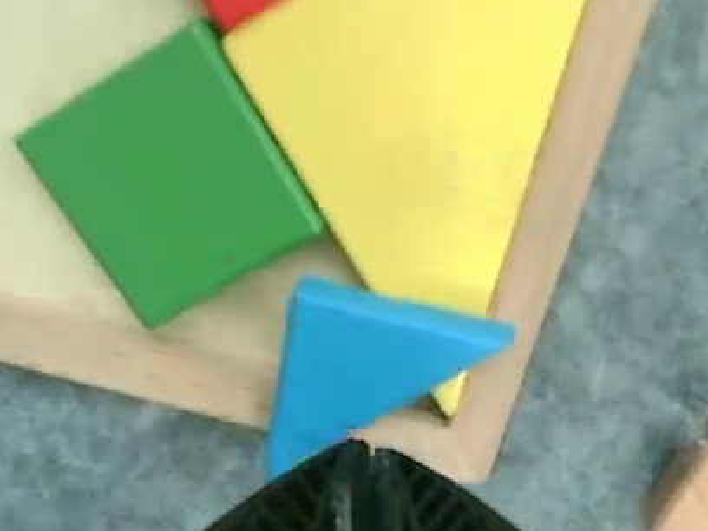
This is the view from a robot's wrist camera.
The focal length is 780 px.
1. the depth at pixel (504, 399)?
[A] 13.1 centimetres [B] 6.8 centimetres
A
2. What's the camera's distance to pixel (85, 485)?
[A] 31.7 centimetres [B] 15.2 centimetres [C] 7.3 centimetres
B
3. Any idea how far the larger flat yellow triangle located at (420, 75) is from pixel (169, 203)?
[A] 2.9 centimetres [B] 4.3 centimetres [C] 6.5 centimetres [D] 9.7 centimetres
B
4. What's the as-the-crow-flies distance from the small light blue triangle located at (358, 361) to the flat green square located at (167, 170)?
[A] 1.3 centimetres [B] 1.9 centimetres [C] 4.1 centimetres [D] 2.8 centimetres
C
